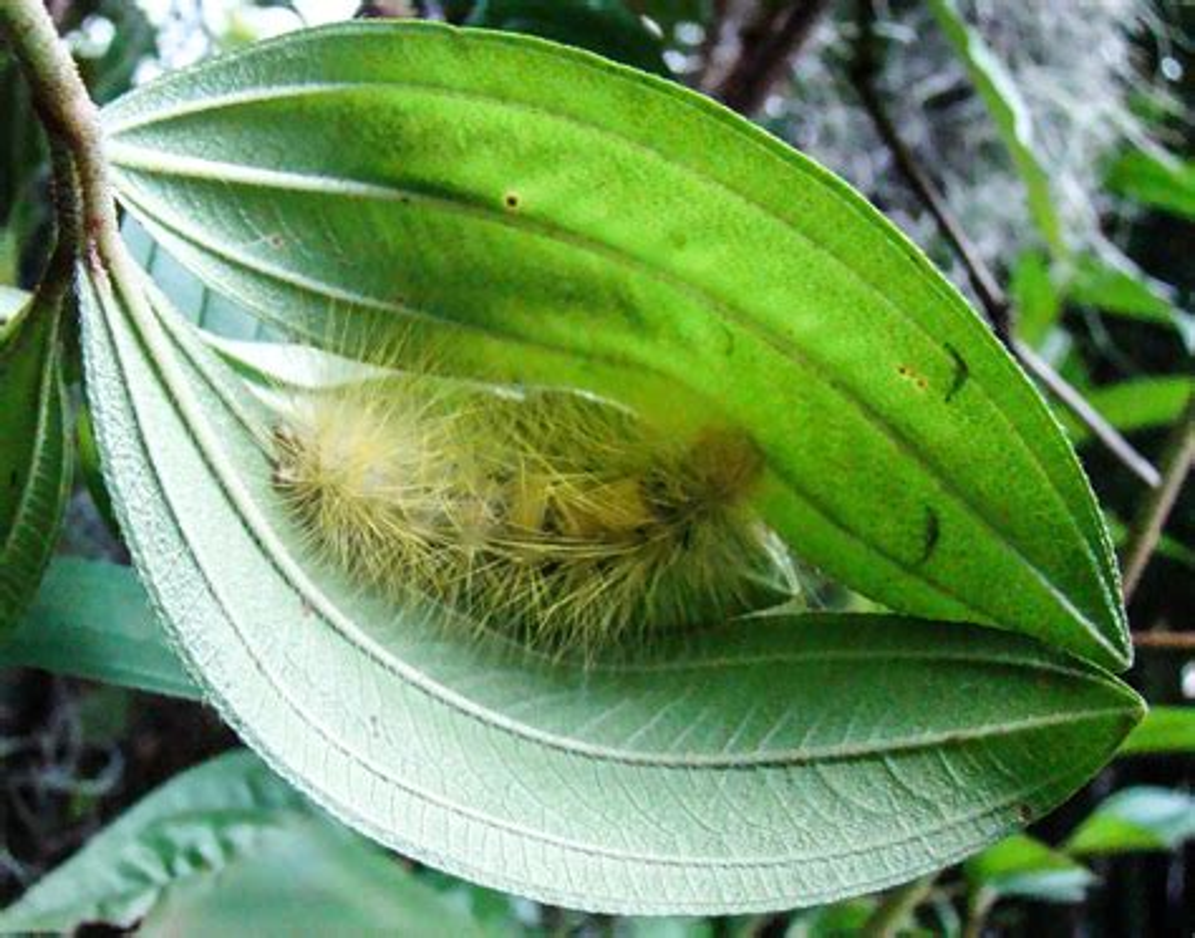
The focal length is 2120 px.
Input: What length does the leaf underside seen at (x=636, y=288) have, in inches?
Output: 3.5
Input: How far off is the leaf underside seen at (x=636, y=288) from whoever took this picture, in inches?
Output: 7.4
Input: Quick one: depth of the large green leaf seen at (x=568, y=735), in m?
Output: 0.186
